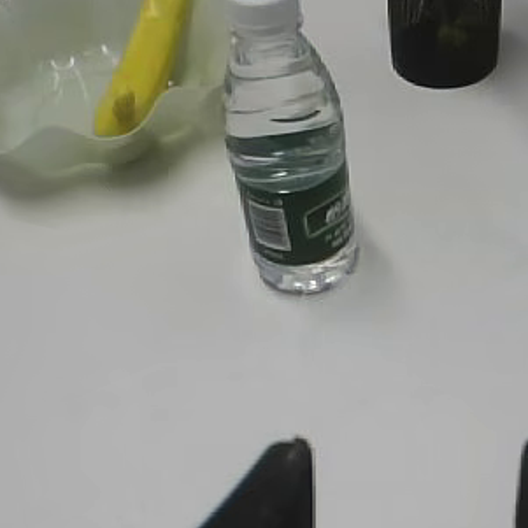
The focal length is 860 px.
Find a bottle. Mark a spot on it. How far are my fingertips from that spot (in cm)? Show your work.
Where the fingertips would meet: at (412, 525), depth ≈ 12.0 cm
Bottle: at (285, 141), depth ≈ 39.9 cm
Ahead = object depth - fingertip depth = 39.9 - 12.0 = 27.9 cm
Right of the fingertips ≈ -5.3 cm
Down from the fingertips ≈ -9.5 cm
Distance = sqrt(ahead^2 + right^2 + down^2) = sqrt(27.9^2 + (-5.3)^2 + (-9.5)^2) = 29.9 cm
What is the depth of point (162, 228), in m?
0.515
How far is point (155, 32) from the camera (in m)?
0.575
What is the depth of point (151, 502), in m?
0.391
